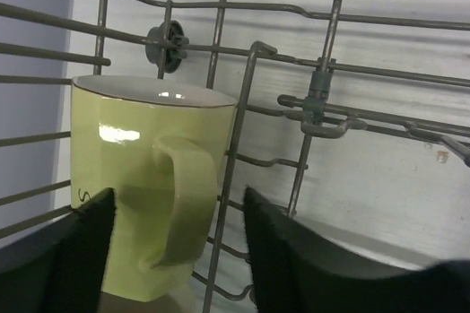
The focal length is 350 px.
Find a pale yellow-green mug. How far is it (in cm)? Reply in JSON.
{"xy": [150, 137], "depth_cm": 14.3}
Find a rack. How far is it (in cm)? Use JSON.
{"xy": [441, 131], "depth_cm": 18.6}
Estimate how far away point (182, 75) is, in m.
0.271
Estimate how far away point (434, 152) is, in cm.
19.6
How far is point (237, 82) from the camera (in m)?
0.250
